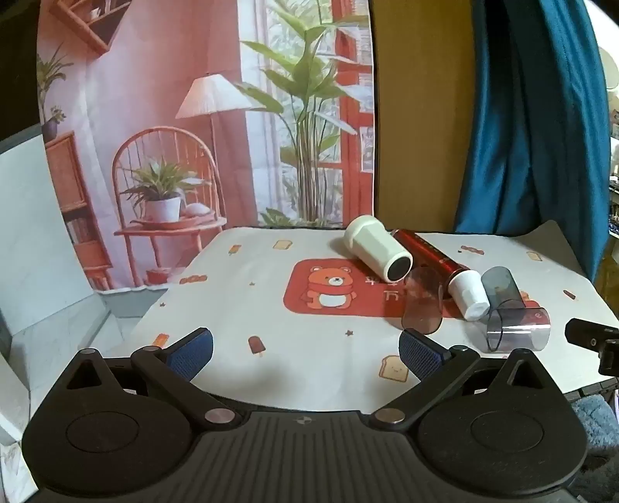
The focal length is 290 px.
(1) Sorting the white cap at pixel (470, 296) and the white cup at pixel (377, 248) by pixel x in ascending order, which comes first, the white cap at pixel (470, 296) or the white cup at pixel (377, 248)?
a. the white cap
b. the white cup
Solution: b. the white cup
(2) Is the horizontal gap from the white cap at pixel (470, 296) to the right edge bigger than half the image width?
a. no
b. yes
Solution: a. no
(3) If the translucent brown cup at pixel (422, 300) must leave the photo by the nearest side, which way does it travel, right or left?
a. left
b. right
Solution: b. right
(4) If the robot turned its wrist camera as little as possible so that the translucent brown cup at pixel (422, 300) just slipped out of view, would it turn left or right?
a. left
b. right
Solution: a. left
